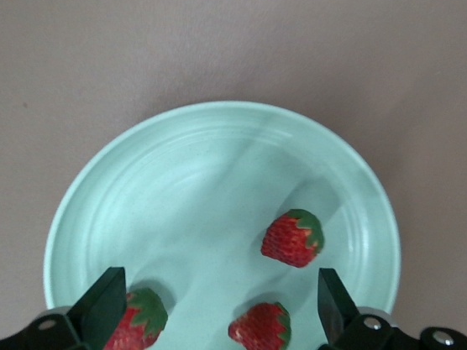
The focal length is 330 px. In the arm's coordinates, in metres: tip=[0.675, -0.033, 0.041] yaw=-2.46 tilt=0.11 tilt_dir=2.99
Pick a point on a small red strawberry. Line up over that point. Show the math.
Small red strawberry: pixel (143, 322)
Spot straight below the gripper: (222, 243)
Offset right in the picture ≈ -0.046 m
Offset up in the picture ≈ -0.036 m
Picture right, in the arm's axes = (cos(yaw), sin(yaw)) = (cos(-2.46), sin(-2.46)) = (-0.777, -0.630)
Picture up, in the arm's axes = (-sin(yaw), cos(yaw)) = (0.630, -0.777)
Move = offset right * picture right + offset up * picture up = -0.046 * (-0.777, -0.630) + (-0.036) * (0.630, -0.777) = (0.013, 0.057) m
Target = tip + move = (0.675, -0.033) + (0.013, 0.057) = (0.688, 0.024) m
Length of the move = sqrt(0.013^2 + 0.057^2) = 0.058 m
Lined up already (within 0.02 m)? 0.058 >= 0.02, so no
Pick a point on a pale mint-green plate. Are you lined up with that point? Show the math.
Pale mint-green plate: pixel (175, 205)
Spot straight below the gripper: (222, 243)
Offset right in the picture ≈ -0.027 m
Offset up in the picture ≈ 0.026 m
Picture right, in the arm's axes = (cos(yaw), sin(yaw)) = (cos(-2.46), sin(-2.46)) = (-0.777, -0.630)
Picture up, in the arm's axes = (-sin(yaw), cos(yaw)) = (0.630, -0.777)
Move = offset right * picture right + offset up * picture up = -0.027 * (-0.777, -0.630) + 0.026 * (0.630, -0.777) = (0.037, -0.003) m
Target = tip + move = (0.675, -0.033) + (0.037, -0.003) = (0.712, -0.036) m
Length of the move = sqrt(0.037^2 + (-0.003)^2) = 0.037 m
Lined up (within 0.02 m)? 0.037 >= 0.02, so no
